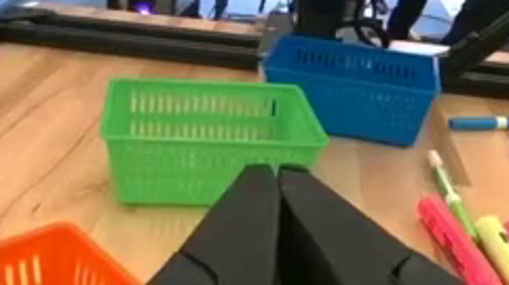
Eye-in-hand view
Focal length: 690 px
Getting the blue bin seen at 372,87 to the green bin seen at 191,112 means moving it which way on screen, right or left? left
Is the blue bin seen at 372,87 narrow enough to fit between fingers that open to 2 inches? no
